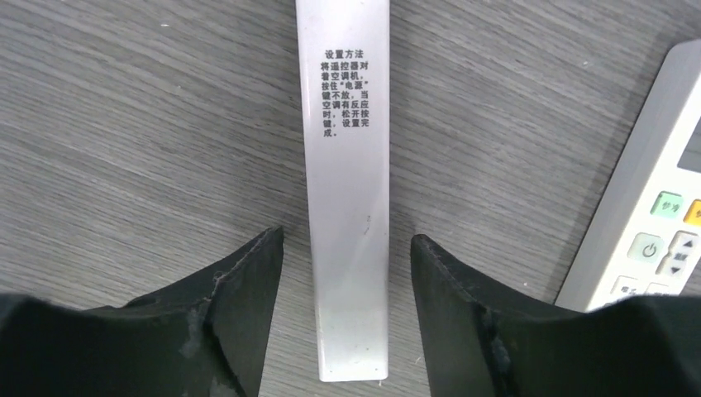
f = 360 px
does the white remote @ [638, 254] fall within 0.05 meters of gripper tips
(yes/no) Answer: no
